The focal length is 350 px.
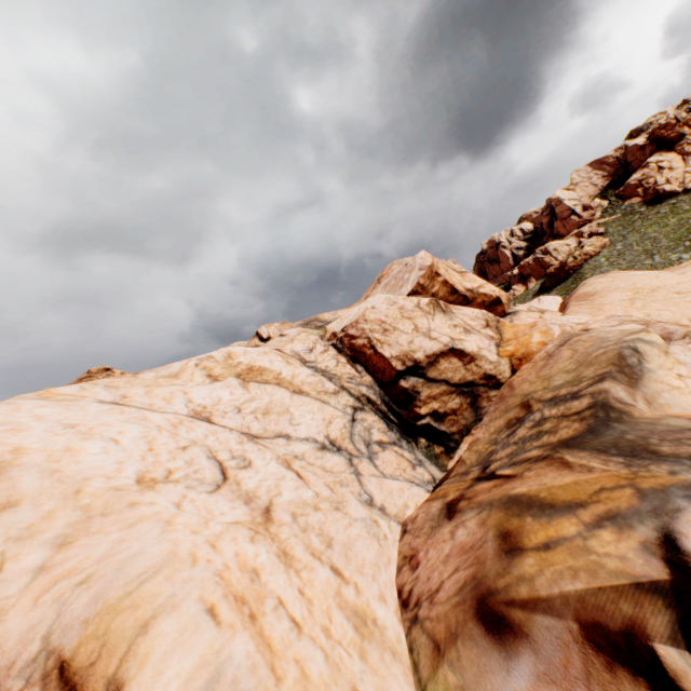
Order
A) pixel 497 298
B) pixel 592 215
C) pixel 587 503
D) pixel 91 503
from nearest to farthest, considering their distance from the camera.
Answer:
pixel 587 503
pixel 91 503
pixel 497 298
pixel 592 215

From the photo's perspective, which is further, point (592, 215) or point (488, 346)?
point (592, 215)

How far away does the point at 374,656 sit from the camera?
539 centimetres

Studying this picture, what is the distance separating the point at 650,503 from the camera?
198 inches

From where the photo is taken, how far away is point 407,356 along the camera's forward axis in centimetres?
1594

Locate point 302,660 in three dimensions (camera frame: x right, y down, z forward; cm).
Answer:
(-57, 421, 462)

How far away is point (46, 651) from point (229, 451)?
547cm

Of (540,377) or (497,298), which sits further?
(497,298)

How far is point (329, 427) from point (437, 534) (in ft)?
21.1

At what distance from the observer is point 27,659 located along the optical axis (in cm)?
425

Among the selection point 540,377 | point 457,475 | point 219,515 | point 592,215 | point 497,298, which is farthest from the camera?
point 592,215

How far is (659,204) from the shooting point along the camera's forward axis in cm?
5903

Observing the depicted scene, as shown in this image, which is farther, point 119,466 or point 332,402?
point 332,402

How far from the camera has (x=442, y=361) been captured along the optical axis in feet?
51.1

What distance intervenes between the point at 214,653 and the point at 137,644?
36.6 inches

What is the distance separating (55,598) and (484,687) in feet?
19.6

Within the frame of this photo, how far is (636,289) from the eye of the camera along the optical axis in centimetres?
2042

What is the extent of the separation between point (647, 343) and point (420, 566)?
891 centimetres

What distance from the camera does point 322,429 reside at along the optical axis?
13.0m

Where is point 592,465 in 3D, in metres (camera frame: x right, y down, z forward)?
(4.54, 2.21, 6.35)

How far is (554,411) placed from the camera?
9.47 meters

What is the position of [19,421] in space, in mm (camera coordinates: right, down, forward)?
(-7118, 1664, 7555)

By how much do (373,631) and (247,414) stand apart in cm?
763
